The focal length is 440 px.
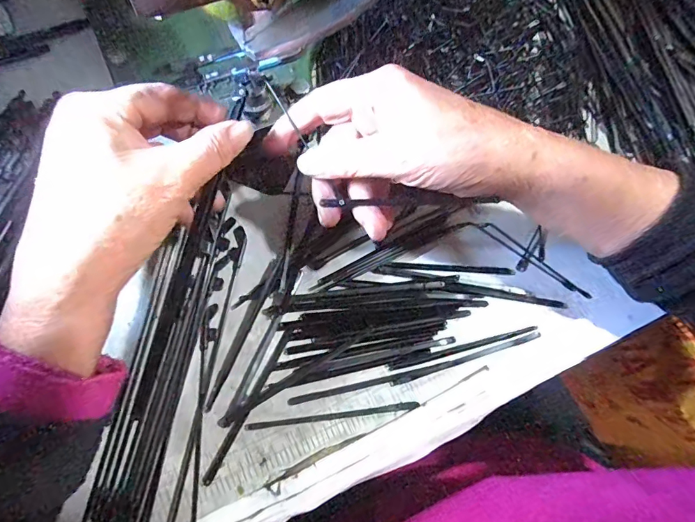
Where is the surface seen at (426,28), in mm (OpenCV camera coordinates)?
(59, -174, 327)

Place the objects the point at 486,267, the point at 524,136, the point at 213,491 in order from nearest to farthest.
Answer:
1. the point at 524,136
2. the point at 213,491
3. the point at 486,267

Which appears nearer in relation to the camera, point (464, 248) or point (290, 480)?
point (290, 480)

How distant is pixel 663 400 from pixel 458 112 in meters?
0.542

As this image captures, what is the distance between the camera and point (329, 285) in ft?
0.921

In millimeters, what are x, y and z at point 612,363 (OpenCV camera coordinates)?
(345, 133, 588)

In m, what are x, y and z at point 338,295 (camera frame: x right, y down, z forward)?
(-0.006, 0.022, 0.280)

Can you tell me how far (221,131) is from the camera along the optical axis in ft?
0.712

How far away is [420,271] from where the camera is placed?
0.945ft

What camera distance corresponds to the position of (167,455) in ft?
0.797

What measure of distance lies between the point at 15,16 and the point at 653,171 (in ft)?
1.393

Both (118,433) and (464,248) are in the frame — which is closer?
(118,433)

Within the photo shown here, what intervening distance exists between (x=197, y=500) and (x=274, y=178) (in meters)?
0.197

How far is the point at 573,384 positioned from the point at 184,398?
1.952 ft

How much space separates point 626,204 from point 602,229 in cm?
2.0

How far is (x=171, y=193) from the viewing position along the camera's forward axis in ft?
0.618

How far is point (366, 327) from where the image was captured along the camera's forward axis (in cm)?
27.6

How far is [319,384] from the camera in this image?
263 mm

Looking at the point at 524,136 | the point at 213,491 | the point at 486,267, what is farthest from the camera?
the point at 486,267

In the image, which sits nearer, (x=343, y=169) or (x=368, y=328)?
(x=343, y=169)

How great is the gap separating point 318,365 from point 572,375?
0.528 m

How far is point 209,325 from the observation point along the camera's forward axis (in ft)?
0.864

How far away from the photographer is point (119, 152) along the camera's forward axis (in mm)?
180
